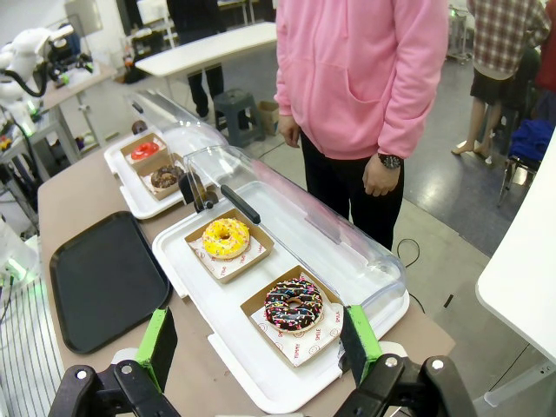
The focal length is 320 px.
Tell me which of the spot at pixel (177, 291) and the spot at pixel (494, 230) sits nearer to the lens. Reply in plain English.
Going with the spot at pixel (177, 291).

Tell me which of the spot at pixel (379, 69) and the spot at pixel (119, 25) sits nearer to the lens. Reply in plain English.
Going with the spot at pixel (379, 69).

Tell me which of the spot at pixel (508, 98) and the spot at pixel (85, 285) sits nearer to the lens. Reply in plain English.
Going with the spot at pixel (85, 285).

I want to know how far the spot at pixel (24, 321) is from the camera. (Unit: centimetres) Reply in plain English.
Its depth is about 71.4 centimetres.

